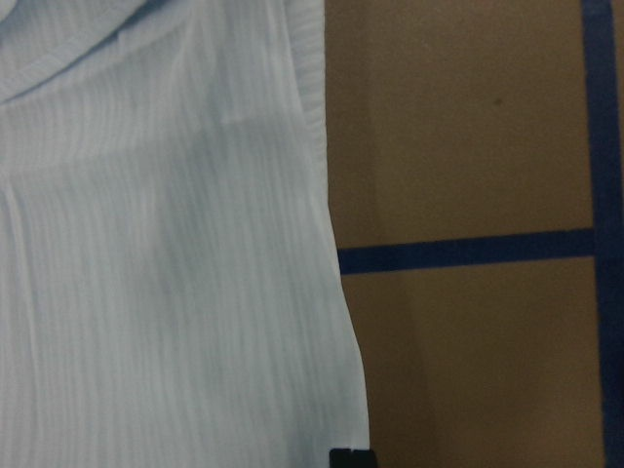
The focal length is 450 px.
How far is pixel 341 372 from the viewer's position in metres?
0.17

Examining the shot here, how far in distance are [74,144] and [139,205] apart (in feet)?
0.12

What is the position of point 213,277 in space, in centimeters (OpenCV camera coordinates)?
(-3.8, 1.7, 17.1)

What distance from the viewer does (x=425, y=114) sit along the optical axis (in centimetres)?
15.9

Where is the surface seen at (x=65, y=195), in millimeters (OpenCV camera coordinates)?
(-97, -15, 177)

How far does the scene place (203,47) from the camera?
164 mm

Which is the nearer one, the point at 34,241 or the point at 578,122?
the point at 578,122

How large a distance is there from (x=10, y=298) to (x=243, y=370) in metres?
0.10

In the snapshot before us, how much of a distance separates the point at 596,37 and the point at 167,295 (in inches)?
7.00

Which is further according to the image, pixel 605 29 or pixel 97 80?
pixel 97 80

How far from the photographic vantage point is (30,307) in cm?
18.4

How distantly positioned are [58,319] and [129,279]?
37 mm

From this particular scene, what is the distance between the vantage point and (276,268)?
0.16 meters

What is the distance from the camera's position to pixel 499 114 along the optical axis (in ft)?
0.51

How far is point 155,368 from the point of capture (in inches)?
7.02

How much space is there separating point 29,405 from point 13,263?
60 millimetres

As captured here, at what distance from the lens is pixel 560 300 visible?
0.16 meters

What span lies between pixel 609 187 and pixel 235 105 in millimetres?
132

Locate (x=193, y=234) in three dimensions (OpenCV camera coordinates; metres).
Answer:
(-0.045, 0.001, 0.168)

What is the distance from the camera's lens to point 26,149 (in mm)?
179

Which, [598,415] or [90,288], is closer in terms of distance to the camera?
[598,415]
